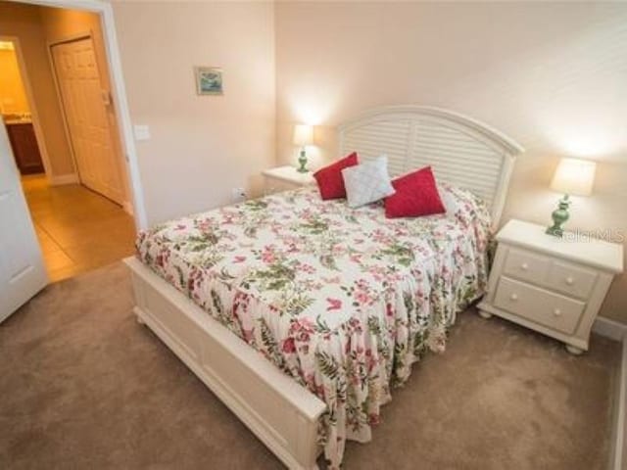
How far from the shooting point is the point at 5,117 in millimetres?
5824

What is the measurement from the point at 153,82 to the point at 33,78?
300cm

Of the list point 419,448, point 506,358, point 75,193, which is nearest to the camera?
point 419,448

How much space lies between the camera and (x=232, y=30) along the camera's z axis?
348 centimetres

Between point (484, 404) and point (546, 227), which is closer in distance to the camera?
point (484, 404)

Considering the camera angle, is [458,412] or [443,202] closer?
[458,412]

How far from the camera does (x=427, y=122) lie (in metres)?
2.90

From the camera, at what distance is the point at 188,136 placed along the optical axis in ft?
11.4

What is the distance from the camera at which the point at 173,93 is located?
3230 millimetres

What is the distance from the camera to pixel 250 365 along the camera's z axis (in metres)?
1.49

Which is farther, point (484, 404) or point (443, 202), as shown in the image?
point (443, 202)

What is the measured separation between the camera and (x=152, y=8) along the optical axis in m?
2.89

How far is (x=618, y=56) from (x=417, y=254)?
170 cm

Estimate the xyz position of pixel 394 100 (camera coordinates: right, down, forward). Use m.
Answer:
(0.72, -1.20, 3.12)

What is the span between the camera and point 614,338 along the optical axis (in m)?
2.42

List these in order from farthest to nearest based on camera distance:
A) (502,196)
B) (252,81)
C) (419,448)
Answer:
(252,81) > (502,196) > (419,448)

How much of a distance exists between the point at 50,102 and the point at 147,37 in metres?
3.10

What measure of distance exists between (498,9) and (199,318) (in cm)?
278

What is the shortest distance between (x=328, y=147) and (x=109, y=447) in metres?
3.06

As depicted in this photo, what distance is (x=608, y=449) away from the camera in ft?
5.46

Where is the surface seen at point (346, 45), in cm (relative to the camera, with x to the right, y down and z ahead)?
(31, -177, 328)

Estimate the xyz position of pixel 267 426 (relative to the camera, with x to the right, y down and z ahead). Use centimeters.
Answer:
(-20, 86, 158)

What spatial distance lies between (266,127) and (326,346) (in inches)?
132
